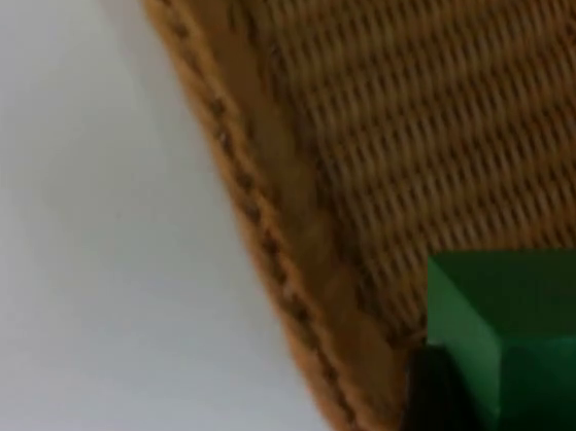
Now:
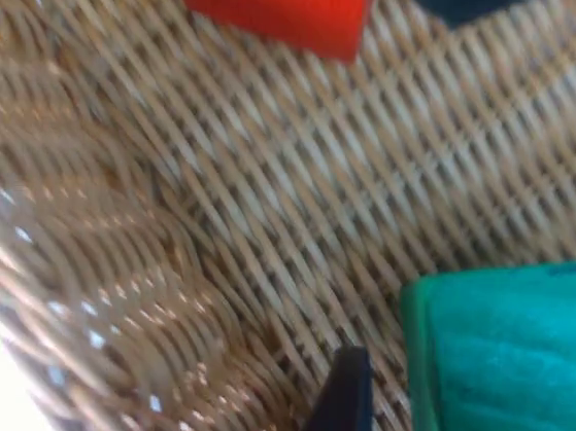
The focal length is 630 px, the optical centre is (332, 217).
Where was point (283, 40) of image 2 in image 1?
out of view
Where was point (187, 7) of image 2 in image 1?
out of view
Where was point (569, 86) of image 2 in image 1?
[531, 19]
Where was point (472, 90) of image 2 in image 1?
[469, 9]
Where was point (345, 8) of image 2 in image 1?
out of view
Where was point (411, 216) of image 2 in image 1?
[416, 85]
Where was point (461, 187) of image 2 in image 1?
[451, 72]
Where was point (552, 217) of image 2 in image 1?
[505, 101]
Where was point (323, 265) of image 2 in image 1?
[353, 107]
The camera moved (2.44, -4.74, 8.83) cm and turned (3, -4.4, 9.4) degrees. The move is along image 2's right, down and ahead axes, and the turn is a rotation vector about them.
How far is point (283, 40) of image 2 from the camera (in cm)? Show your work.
In image 1: out of view, so can't triangulate
Depth: about 17.4 cm
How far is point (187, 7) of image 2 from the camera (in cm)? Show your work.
In image 1: out of view, so can't triangulate
Depth: about 17.6 cm
